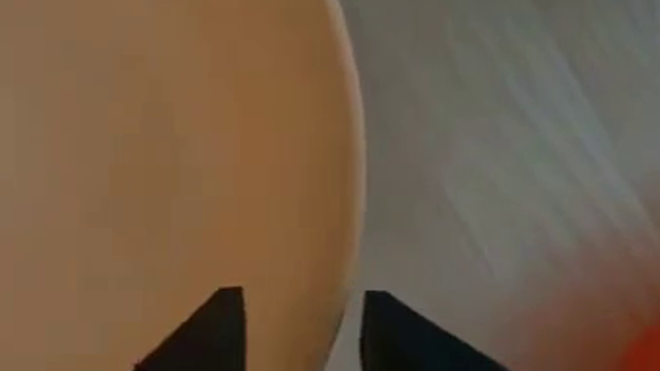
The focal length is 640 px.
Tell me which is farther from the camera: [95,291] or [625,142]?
[625,142]

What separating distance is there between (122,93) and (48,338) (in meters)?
0.064

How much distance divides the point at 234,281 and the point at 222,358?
6.5 centimetres

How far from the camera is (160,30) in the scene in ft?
0.474

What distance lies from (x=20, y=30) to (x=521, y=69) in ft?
0.409

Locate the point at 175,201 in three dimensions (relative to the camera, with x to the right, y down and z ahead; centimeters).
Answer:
(-3.8, 0.4, 15.1)

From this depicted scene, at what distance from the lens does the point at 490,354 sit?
179mm

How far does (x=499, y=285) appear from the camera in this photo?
6.97 inches

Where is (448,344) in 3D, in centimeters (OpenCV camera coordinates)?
(1.5, 2.0, 8.3)

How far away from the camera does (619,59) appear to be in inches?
6.87

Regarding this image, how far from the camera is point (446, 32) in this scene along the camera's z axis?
16.9cm

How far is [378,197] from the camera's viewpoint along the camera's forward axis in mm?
171

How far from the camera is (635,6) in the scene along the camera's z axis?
0.174m

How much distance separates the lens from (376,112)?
0.169 metres

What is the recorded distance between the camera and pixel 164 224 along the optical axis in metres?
0.151

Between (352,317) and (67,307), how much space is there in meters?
0.075

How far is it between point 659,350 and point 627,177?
0.046 meters

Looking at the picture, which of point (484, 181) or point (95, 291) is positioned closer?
point (95, 291)

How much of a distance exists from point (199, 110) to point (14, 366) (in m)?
0.079

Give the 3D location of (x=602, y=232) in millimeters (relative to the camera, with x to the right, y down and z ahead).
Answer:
(70, 13, 179)

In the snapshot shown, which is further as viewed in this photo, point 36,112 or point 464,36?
point 464,36
